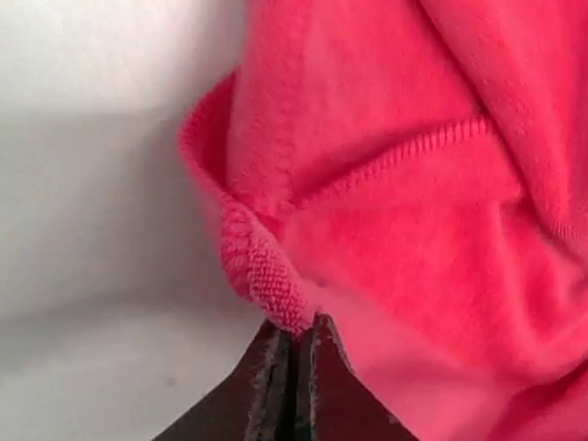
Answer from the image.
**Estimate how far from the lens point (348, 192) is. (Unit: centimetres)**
21 centimetres, roughly.

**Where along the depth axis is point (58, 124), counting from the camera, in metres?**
Maybe 0.19 metres.

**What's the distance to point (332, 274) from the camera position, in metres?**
Around 0.21 metres.

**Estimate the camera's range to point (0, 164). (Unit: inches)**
About 7 inches.

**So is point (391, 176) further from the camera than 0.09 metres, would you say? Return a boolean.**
true

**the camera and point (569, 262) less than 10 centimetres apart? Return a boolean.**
false

